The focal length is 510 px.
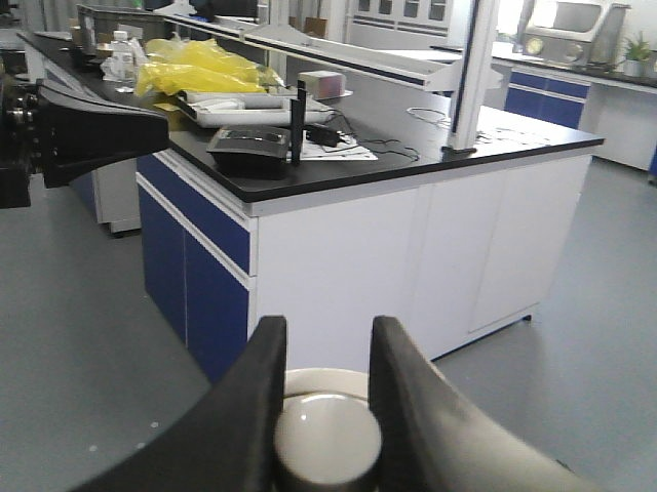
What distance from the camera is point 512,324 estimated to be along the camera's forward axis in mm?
2098

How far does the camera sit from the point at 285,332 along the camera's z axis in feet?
0.368

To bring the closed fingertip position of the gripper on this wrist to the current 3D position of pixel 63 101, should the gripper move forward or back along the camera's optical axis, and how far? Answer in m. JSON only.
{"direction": "forward", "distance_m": 0.166}

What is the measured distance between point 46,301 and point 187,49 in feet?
3.514

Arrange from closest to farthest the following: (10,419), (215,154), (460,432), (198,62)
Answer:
(460,432) → (215,154) → (10,419) → (198,62)

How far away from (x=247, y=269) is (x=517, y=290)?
1234 mm

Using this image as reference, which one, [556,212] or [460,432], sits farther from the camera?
[556,212]

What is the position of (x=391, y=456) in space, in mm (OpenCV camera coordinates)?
(7, 29, 65)

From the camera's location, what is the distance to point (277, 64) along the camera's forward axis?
2.224 metres

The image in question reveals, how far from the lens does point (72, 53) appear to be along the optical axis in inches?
89.55

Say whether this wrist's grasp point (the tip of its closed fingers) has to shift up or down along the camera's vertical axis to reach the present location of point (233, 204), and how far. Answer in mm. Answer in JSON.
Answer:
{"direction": "up", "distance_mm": 88}

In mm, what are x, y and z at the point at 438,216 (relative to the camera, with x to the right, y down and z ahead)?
(311, -38, 1491)

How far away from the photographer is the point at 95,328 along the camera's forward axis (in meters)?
1.791

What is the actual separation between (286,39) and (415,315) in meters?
1.261

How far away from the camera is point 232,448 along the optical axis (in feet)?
0.220

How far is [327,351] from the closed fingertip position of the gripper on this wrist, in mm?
1282

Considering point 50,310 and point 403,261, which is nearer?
point 403,261

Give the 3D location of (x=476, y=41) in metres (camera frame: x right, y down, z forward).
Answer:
(0.395, -0.520, 1.407)

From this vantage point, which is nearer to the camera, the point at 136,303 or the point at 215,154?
the point at 215,154

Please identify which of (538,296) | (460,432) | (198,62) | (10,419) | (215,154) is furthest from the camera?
(538,296)

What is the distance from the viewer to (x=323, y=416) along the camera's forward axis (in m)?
0.082

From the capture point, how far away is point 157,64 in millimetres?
1599

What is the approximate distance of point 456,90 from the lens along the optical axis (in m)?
1.466

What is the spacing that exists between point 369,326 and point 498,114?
44.73 inches

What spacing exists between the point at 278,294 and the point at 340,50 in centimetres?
107.9

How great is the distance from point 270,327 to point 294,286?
45.56 inches

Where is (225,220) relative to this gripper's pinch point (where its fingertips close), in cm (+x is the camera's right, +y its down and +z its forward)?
(-25.9, -5.2, 109.7)
